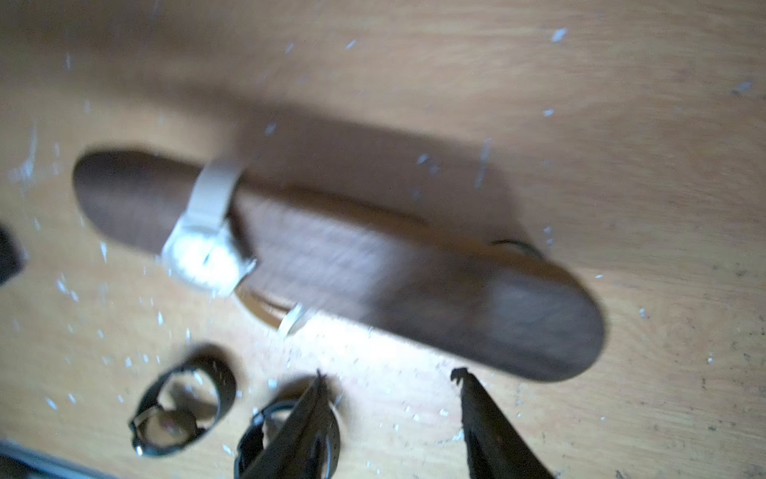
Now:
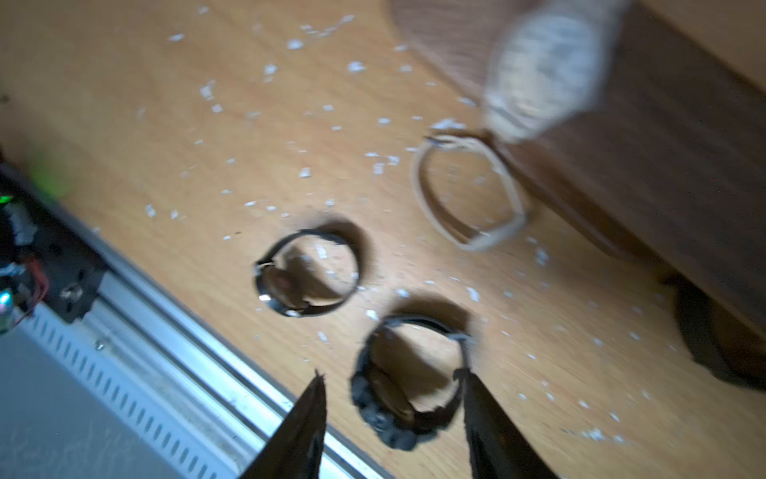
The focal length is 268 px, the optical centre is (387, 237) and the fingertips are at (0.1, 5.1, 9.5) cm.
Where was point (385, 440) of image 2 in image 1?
out of view
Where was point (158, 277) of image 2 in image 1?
[78, 459]
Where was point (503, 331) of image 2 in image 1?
[358, 380]
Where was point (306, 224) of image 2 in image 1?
[176, 361]
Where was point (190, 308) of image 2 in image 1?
[113, 476]
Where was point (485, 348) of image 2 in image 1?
[351, 401]
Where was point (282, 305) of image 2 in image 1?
[158, 450]
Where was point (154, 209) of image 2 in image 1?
[54, 401]
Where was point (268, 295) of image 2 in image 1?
[141, 448]
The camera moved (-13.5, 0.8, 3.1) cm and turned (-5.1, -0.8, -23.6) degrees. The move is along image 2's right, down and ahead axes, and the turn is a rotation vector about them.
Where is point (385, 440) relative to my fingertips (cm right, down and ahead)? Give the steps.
In image 1: out of view, so can't triangulate
Depth ≈ 15.6 cm
Right of the camera ≈ -0.2 cm
Down from the camera ≈ 11.0 cm
Offset = (right, down, depth) − fingertips = (-0.2, 11.0, 15.6) − (0.1, 5.1, 9.5) = (-0.3, 5.9, 6.1) cm
Between the fingers? no
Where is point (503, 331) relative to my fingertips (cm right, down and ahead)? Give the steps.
In image 1: (358, 380)
Lens distortion: small
Without the rotation = (358, 380) rotated by (5.1, 0.8, 23.6) degrees = (315, 329)
Shift in x = 315 − 503 = -188 px
Pixels from centre = 315 − 387 = -72 px
Depth = (focal length × move right − pixels from centre × move ahead) ÷ shift = (268 × (-13.5) − (-72) × 3.1) ÷ (-188) = (-3618 − (-223.2)) ÷ (-188) = -3394.8 ÷ (-188) = 18.1 cm
Right of the camera ≈ 7.8 cm
Down from the camera ≈ 5.9 cm
Offset = (right, down, depth) − fingertips = (7.8, 5.9, 18.1) − (0.1, 5.1, 9.5) = (7.7, 0.8, 8.6) cm
Between the fingers? no
